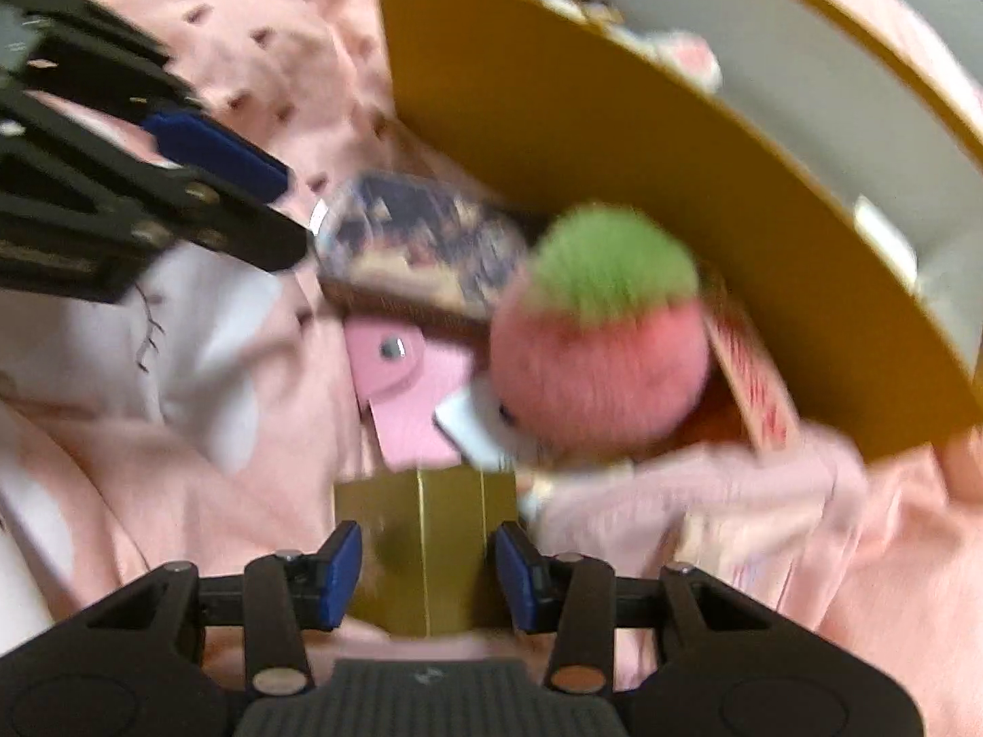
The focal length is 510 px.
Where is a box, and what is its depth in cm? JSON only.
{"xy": [426, 580], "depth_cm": 14.7}
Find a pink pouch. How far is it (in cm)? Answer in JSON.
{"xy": [403, 375], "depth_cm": 20.8}
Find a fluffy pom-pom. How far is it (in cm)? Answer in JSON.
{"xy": [603, 264], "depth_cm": 14.2}
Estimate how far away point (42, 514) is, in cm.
10.2
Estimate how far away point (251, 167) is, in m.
0.147
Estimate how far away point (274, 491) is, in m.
0.186
